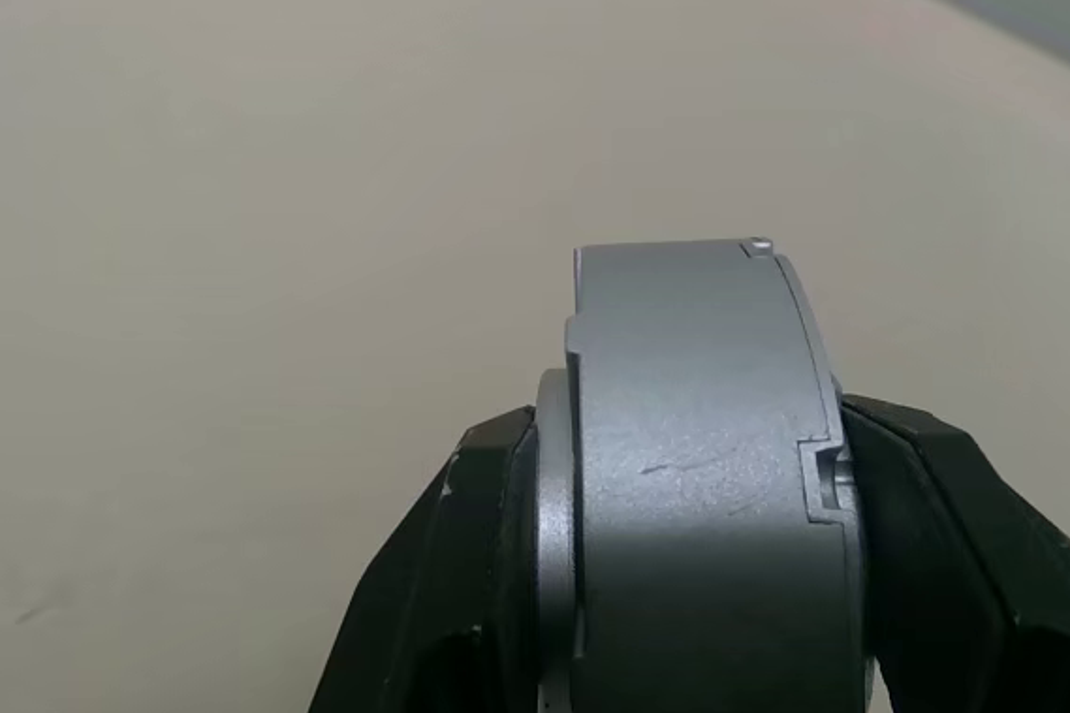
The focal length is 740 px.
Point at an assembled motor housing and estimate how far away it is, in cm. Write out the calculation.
Position in the image: (698, 488)
Opposite edges: (537, 502), (855, 498)
Size in the image = sqrt((855 - 537)^2 + (502 - 498)^2) = 318 px
True size ≈ 3.3 cm
Depth = focal length * true size / size in the image = 740 * 3.3 / 318 = 7.7 cm
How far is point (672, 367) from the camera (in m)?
0.089
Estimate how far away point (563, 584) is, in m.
0.075
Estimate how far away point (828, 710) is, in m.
0.072
